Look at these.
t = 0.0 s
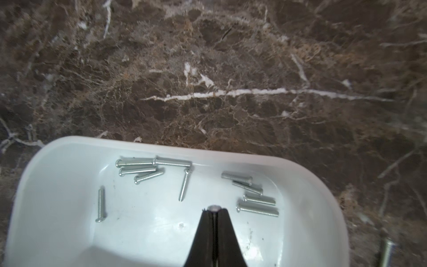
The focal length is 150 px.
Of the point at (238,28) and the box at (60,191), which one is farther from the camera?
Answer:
The point at (238,28).
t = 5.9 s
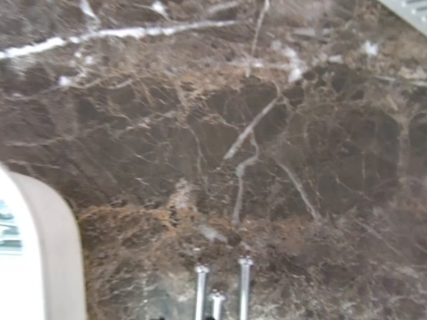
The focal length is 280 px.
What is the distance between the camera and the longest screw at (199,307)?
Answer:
15.3cm.
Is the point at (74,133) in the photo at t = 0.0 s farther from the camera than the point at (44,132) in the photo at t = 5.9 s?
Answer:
Yes.
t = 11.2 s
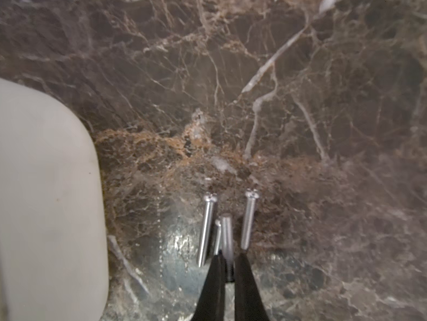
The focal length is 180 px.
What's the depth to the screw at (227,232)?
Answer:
10.8cm.
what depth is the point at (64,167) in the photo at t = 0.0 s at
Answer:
14.0cm.
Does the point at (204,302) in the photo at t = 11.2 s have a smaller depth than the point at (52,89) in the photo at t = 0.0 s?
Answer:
Yes.
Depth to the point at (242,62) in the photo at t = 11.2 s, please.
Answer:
10.1cm.
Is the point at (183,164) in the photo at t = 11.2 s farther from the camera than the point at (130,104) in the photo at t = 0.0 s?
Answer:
No.
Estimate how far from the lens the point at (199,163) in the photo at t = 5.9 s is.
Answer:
16.4cm.
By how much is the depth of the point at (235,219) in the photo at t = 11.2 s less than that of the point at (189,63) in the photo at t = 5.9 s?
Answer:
6.3cm.
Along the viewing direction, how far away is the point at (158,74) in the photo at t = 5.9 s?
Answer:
17.0cm.
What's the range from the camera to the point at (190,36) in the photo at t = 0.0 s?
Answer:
18.9cm.
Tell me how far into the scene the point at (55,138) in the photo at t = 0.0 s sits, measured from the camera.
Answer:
19.6cm.
